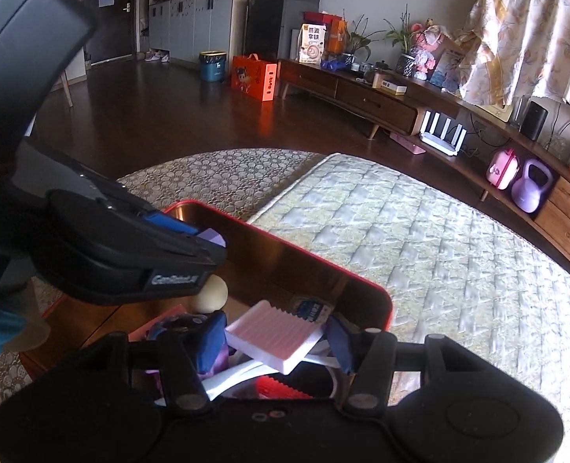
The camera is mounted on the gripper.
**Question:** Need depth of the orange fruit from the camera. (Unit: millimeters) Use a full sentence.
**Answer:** I can't answer that: there isn't an orange fruit in the photo.

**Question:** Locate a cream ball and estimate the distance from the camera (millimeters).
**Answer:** (212, 294), 203 mm

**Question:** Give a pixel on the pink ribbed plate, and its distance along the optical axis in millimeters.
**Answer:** (275, 337), 133 mm

